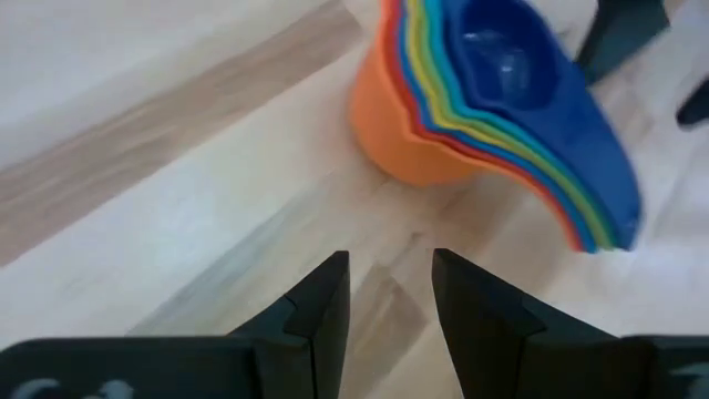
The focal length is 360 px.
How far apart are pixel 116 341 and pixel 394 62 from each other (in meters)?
0.122

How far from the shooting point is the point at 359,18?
0.667 ft

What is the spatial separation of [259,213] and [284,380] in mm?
116

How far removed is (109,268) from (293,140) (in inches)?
3.51

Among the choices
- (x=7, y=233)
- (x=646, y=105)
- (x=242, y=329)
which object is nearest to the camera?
(x=242, y=329)

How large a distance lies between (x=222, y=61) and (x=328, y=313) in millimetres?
141

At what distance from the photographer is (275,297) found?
0.147 metres

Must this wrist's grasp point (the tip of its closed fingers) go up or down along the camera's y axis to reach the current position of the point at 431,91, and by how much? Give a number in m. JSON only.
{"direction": "up", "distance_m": 0.059}

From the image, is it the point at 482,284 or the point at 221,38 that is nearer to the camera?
the point at 482,284

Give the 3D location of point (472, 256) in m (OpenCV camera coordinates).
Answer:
(0.062, 0.029, 0.192)

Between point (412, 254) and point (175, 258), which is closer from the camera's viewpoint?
point (175, 258)

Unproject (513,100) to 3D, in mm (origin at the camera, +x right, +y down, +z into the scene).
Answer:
(58, -38, 132)

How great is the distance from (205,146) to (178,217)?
0.032m

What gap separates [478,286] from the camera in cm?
7.8

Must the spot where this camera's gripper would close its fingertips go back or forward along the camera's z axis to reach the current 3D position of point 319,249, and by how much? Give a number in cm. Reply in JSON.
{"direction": "forward", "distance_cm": 5.0}

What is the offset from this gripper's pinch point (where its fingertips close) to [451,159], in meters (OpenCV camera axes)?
(0.028, -0.037, 0.036)

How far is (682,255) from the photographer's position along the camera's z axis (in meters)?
0.260

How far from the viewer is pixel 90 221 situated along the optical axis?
12.9cm

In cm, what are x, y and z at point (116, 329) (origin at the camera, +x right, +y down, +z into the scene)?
(-8.4, 4.4, 12.3)

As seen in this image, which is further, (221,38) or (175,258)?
(221,38)

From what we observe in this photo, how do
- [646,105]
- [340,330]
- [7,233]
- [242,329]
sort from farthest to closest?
1. [646,105]
2. [7,233]
3. [340,330]
4. [242,329]

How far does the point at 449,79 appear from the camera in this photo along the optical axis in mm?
125

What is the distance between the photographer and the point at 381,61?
136 millimetres

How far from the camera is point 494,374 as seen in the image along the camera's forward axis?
68 millimetres

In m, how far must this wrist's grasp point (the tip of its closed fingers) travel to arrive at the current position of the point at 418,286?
0.072

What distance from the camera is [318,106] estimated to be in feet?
0.585

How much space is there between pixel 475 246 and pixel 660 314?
0.503ft
